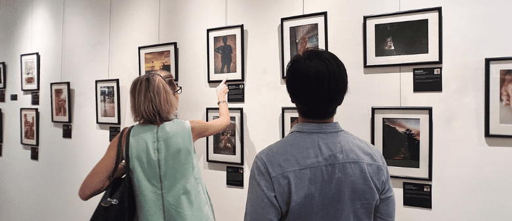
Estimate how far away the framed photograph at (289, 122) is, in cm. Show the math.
Edge pixels: (282, 106), (282, 138)
Actual size ≈ 22.9 cm
Size in the image = 138 - 106 = 32 px
Focal length ≈ 280 px
Distance from the camera = focal length × actual size / size in the image = 280 × 22.9 / 32 = 200.4 cm
